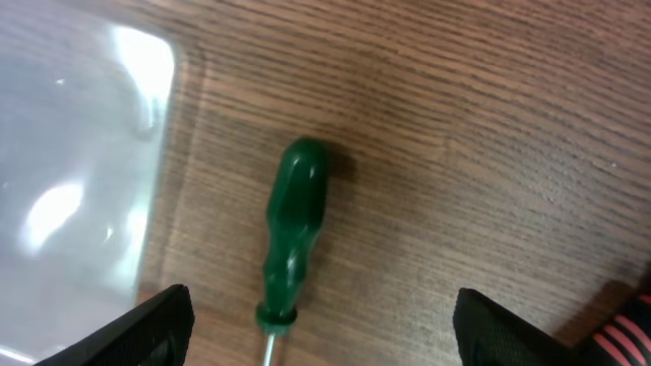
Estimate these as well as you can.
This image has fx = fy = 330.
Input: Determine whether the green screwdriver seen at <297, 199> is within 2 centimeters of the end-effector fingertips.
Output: Nope
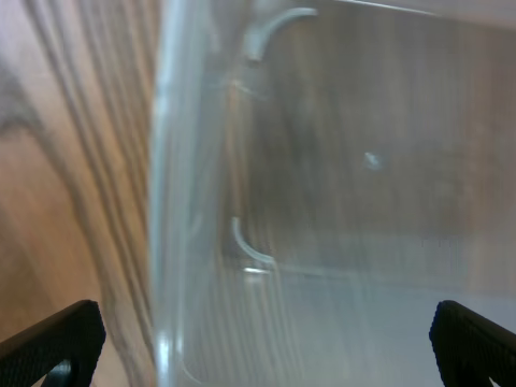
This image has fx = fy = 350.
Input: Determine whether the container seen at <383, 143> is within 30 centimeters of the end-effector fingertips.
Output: Yep
